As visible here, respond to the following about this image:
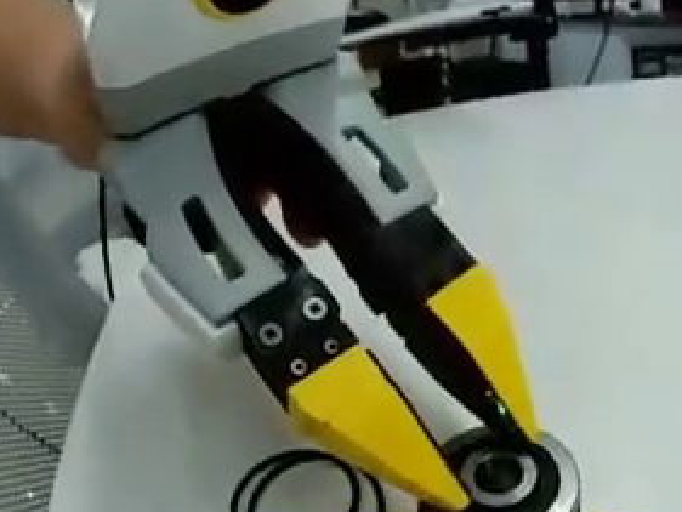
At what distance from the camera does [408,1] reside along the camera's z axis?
3629mm

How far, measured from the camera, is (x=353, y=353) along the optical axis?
0.12 metres

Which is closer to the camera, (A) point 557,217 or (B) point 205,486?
(B) point 205,486

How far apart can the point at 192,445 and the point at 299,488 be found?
52mm

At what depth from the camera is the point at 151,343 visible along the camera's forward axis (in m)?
0.25

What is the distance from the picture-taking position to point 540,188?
32.0 centimetres

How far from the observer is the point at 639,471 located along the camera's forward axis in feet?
0.40

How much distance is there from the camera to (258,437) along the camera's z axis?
0.18 metres

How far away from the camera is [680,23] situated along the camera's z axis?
1.56 m

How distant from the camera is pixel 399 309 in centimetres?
13.7

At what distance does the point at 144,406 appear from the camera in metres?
0.21

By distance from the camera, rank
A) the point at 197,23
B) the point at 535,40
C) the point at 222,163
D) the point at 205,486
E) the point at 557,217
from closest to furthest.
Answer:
the point at 197,23
the point at 222,163
the point at 205,486
the point at 557,217
the point at 535,40

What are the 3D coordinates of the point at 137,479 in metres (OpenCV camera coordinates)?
(-0.082, 0.080, 0.171)

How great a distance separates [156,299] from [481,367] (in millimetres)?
83

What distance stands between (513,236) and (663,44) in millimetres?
1830

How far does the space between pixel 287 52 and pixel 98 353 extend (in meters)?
0.20

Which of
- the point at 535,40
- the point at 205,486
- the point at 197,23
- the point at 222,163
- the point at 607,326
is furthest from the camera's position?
the point at 535,40

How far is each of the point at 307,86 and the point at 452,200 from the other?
198 millimetres

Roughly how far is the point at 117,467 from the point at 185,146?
0.13 meters

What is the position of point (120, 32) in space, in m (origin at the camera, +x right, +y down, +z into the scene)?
(-0.053, -0.048, 0.100)

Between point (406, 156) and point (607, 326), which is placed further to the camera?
point (607, 326)

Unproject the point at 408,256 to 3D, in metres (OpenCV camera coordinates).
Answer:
(0.017, 0.000, 0.131)

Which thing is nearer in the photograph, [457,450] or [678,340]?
[457,450]
